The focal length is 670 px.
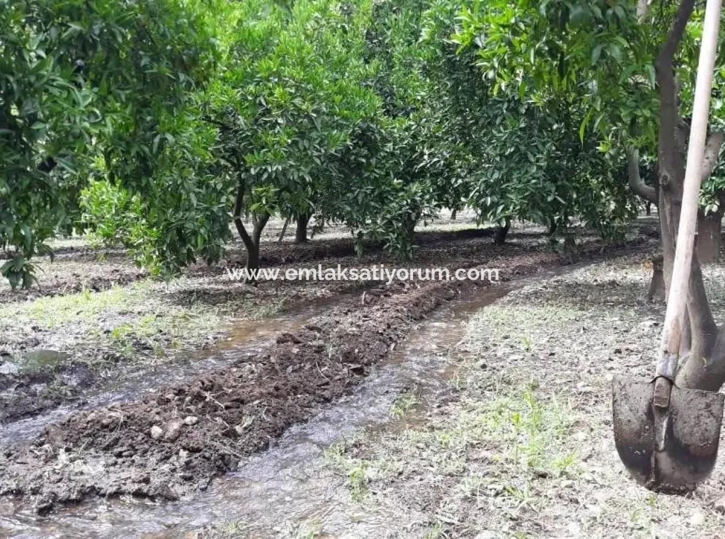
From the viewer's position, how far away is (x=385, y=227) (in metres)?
13.0

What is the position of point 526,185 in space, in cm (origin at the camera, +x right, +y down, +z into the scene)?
(243, -125, 992)

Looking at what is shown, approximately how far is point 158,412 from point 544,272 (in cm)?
1007

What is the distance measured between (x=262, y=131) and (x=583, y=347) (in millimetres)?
5864

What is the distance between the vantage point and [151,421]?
16.8ft

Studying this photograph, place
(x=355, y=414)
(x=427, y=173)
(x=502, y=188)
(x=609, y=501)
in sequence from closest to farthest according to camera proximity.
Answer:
(x=609, y=501) < (x=355, y=414) < (x=502, y=188) < (x=427, y=173)

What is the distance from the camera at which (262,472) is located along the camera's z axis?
15.2 feet

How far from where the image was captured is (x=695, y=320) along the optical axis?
427 cm

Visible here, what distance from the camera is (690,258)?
284 centimetres

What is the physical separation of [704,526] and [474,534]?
1.14m

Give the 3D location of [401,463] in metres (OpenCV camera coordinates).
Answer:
(0.26, 1.27, 4.39)

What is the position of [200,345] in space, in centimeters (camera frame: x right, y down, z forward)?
(-198, 93, 819)

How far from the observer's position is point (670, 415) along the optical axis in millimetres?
2990

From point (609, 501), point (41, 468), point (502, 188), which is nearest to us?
point (609, 501)

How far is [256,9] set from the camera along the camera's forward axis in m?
11.2

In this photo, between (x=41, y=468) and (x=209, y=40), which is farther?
(x=209, y=40)

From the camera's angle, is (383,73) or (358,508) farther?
(383,73)

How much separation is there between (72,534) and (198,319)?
584 cm

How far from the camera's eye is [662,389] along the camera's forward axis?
2945 mm

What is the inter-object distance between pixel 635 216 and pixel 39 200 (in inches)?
452

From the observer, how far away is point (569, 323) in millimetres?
8383

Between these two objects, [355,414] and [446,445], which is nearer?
[446,445]

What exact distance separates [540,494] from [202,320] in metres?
6.60
